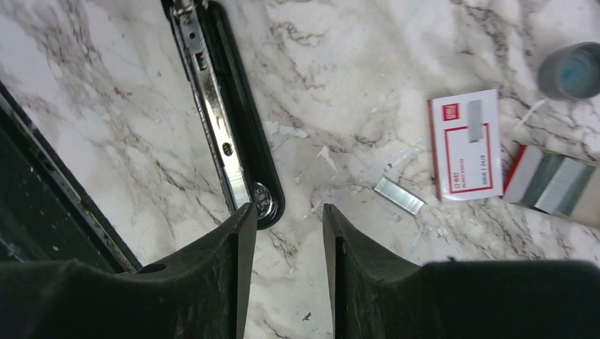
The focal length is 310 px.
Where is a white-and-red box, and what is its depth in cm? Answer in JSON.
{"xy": [463, 114], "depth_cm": 19.0}
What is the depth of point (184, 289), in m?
0.060
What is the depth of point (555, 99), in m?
0.192
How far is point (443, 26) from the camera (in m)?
0.192
